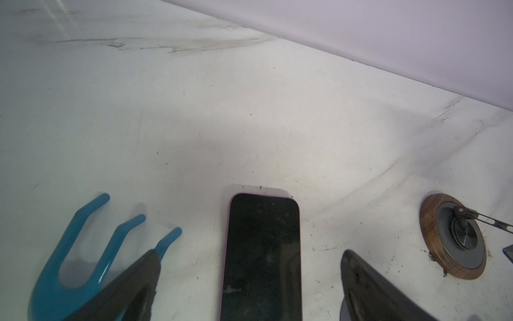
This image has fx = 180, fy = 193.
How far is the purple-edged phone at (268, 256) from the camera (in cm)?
16.6
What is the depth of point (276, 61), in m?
0.257
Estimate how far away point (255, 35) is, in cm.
26.4
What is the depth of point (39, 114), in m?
0.164
